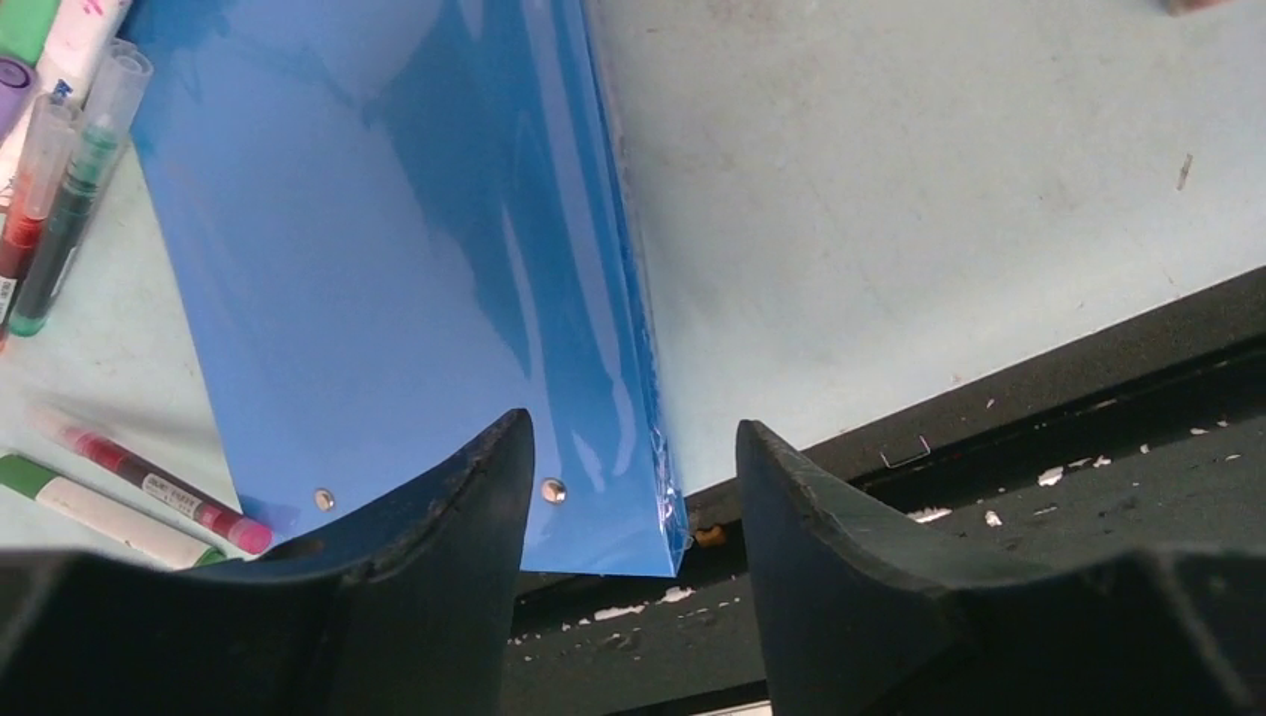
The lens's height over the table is 6.4 in.
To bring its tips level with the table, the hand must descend 1.4 in.
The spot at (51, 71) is 0.6 in above the table.
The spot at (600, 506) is 0.7 in above the table.
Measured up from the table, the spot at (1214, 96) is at 0.0 in.
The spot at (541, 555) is 0.8 in above the table.
